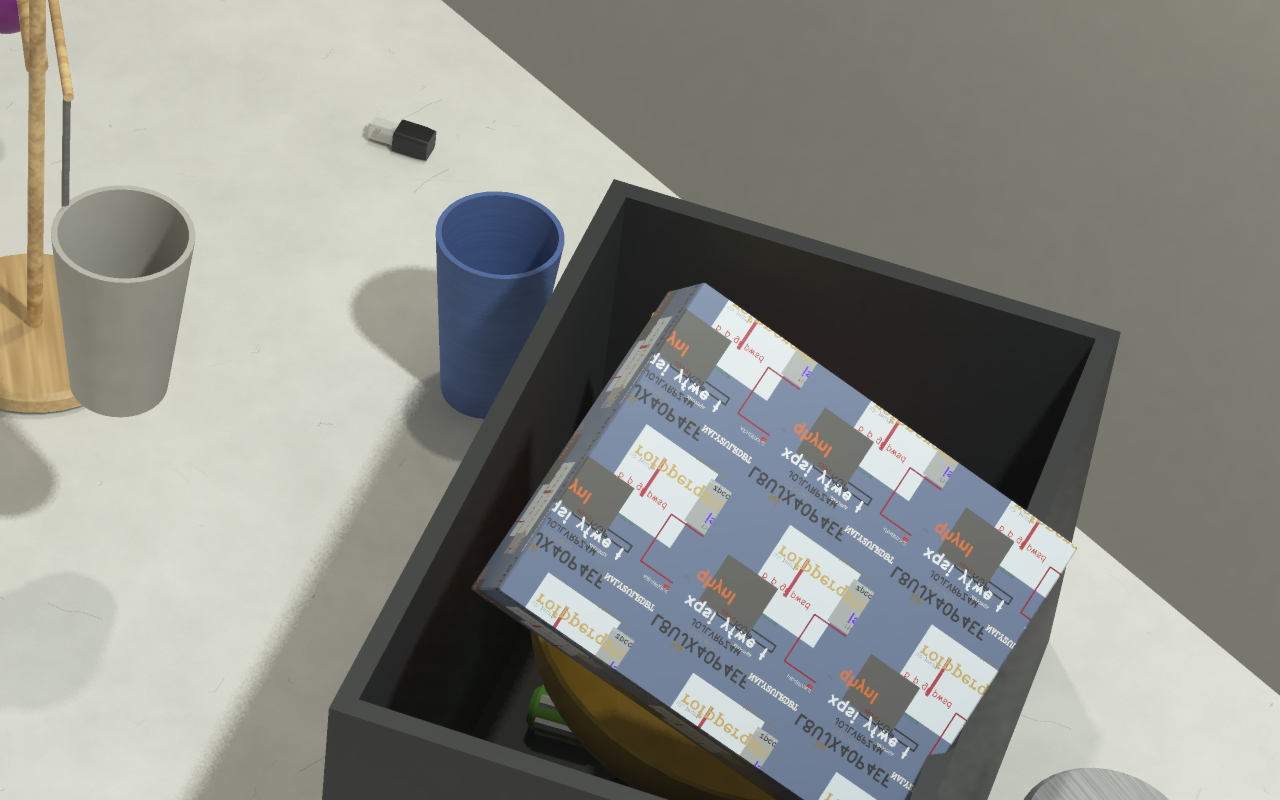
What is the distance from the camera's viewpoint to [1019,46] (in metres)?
2.89

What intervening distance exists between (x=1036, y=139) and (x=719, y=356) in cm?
91.8

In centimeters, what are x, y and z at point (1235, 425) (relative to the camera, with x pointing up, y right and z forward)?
(-1.6, 36.7, 288.5)

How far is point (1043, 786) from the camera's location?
7.514 feet

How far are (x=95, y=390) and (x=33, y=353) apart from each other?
0.21m

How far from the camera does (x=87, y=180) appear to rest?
8.494ft

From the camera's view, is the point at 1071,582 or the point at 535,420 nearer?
the point at 535,420

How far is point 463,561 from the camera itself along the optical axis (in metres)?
2.17

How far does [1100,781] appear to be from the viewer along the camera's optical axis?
7.534ft

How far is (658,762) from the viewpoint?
2168 millimetres

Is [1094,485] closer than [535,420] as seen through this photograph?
No

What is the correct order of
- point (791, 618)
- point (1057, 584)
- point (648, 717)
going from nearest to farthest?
point (791, 618) < point (648, 717) < point (1057, 584)

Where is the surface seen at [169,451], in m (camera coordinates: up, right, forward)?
(-0.027, -0.246, 2.445)

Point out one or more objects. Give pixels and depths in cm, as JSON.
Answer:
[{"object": "cup", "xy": [490, 290], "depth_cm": 240.8}, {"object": "box", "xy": [773, 561], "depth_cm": 203.7}]

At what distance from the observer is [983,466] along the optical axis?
91.76 inches

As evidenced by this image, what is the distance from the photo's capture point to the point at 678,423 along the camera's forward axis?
203.0 centimetres

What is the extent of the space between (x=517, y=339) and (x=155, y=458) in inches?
7.83

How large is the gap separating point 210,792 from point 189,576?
145mm
